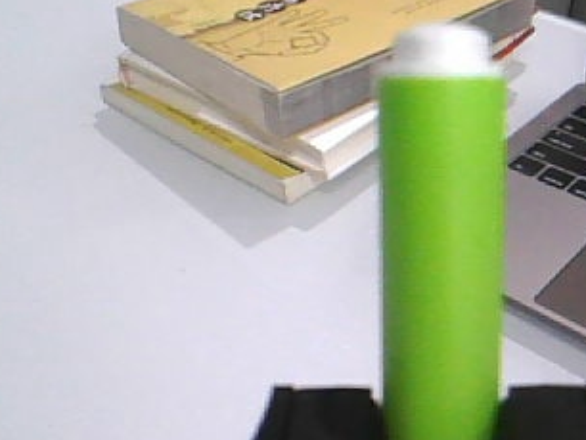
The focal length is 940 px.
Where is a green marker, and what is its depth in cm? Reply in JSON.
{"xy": [441, 87], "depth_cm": 9.6}
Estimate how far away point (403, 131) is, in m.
0.098
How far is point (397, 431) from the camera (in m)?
0.105
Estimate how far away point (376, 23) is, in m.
0.529
